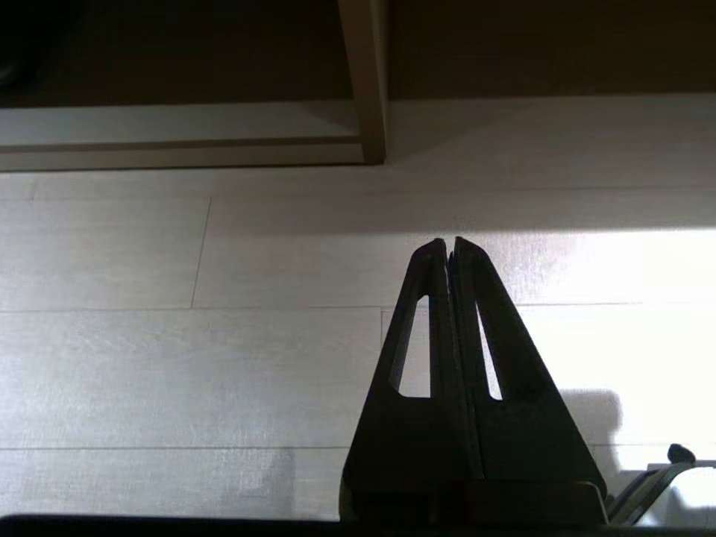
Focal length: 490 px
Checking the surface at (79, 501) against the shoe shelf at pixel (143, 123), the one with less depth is the surface at (79, 501).
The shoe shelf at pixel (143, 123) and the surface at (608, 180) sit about 74.8 cm from each other.
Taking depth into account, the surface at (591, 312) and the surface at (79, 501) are 74.3 cm apart.
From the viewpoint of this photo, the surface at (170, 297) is 77.0 cm away.
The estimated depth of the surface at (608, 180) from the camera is 75.3 cm.
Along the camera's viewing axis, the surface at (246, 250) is 78.4 cm out.
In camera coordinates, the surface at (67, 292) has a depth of 79.4 cm.
